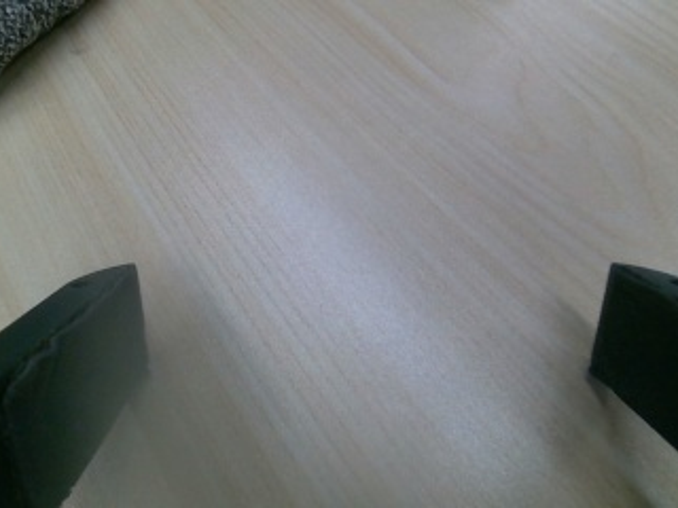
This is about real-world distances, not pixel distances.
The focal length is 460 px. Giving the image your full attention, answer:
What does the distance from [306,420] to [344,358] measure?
0.048ft

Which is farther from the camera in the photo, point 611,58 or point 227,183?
point 611,58

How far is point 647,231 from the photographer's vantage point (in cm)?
11.1

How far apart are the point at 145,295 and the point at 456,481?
0.076 meters

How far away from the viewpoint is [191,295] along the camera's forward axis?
0.337 ft

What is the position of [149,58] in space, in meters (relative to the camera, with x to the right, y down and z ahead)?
(-0.057, -0.059, 0.136)

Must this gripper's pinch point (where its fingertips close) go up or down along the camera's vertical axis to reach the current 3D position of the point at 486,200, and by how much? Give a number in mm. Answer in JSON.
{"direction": "up", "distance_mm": 20}

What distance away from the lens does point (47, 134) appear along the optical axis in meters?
0.123

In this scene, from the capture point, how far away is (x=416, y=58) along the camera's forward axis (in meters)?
0.137

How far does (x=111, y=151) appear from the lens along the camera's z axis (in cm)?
12.0

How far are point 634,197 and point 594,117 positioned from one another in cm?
2.7

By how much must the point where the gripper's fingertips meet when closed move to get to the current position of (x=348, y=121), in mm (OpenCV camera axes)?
(-3, -43, 13)

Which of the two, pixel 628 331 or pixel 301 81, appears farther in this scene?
pixel 301 81

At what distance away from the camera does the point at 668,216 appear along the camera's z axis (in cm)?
11.3

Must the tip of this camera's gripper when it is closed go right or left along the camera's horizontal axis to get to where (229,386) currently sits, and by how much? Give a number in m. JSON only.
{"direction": "left", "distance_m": 0.028}

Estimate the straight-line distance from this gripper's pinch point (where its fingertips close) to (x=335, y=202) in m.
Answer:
0.020

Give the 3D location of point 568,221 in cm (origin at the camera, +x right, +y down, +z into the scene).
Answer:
(5.5, -0.8, 11.2)

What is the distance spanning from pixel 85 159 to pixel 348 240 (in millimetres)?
73

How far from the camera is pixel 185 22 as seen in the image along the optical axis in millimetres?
144

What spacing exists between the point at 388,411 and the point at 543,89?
3.95 inches

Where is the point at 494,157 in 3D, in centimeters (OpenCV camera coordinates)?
(4.0, -2.5, 12.1)

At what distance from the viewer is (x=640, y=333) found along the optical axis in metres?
0.076

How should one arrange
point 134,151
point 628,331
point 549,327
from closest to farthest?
point 628,331 → point 549,327 → point 134,151

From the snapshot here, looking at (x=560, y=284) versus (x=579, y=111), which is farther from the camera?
(x=579, y=111)

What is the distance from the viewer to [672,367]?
0.232 ft

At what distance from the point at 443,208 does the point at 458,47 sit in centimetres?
5.8

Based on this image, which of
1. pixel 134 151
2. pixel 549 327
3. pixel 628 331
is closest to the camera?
pixel 628 331
